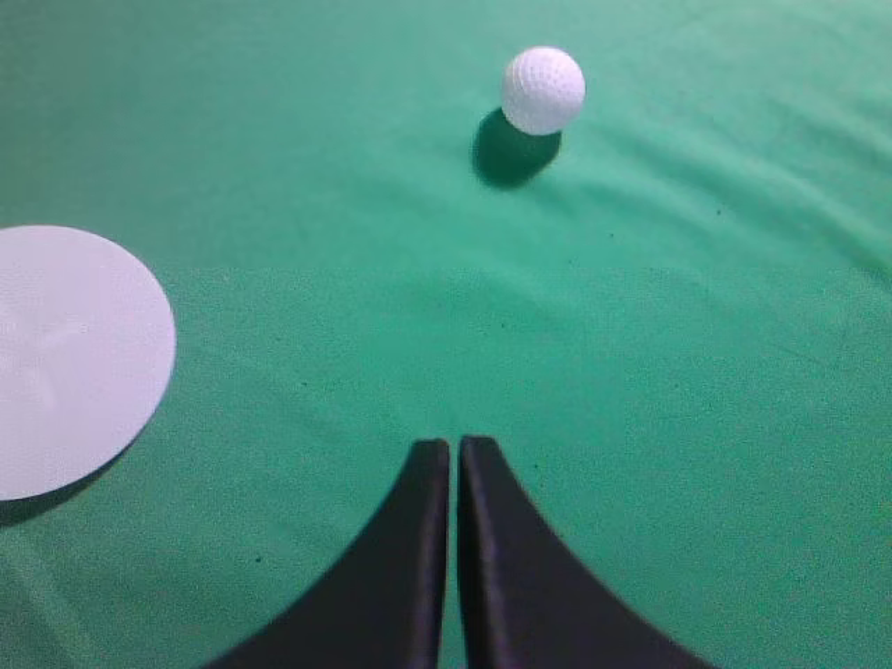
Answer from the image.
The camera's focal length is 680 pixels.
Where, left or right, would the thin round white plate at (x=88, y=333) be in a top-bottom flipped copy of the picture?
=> left
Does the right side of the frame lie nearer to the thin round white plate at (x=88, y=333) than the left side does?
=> no
